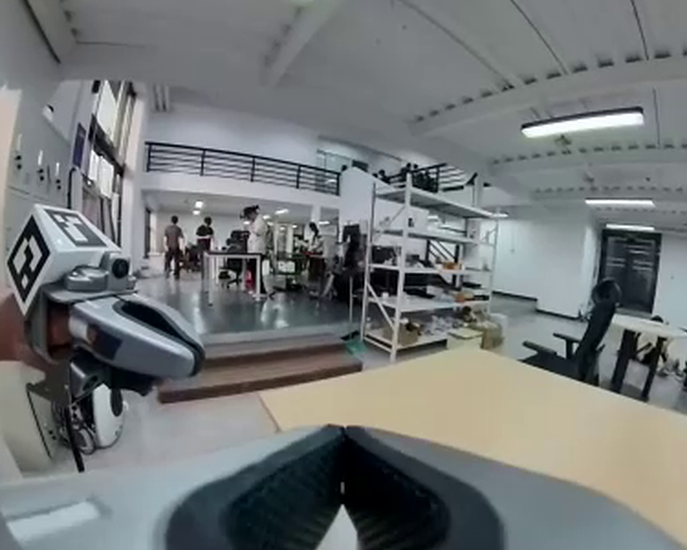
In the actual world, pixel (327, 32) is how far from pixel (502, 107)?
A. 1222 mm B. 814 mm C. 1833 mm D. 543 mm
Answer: C
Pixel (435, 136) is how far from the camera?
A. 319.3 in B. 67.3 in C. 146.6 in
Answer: C
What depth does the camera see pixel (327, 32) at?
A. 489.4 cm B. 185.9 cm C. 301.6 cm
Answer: B
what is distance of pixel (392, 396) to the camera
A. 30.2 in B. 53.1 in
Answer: A
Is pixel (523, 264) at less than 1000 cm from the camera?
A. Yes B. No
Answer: A
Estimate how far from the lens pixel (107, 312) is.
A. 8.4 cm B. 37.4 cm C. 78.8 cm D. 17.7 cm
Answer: D
